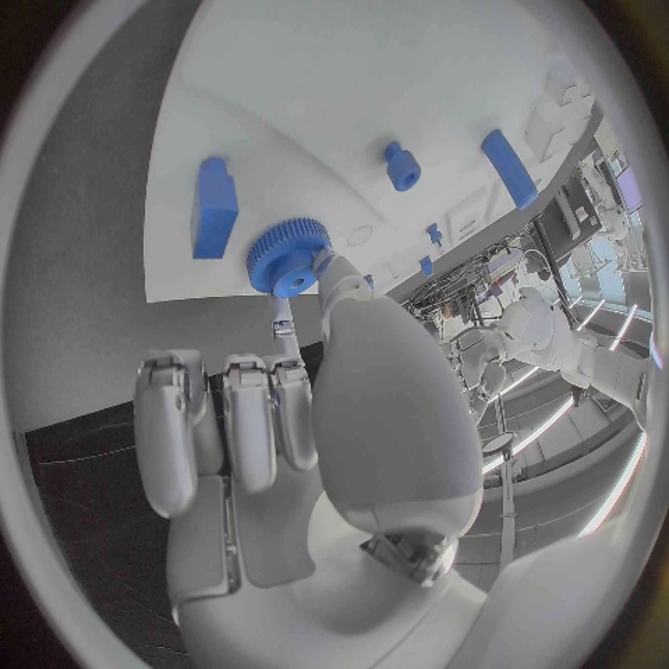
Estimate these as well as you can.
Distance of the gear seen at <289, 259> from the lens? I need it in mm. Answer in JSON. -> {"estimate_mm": 108}
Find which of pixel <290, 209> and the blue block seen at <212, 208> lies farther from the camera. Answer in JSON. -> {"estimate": "pixel <290, 209>"}
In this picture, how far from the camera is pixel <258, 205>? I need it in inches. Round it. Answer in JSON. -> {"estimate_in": 3}
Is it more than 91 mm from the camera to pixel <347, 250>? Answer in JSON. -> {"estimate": true}
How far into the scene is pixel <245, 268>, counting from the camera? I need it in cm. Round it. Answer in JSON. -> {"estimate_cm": 12}
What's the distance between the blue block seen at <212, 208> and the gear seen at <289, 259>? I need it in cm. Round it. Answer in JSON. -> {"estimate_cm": 6}
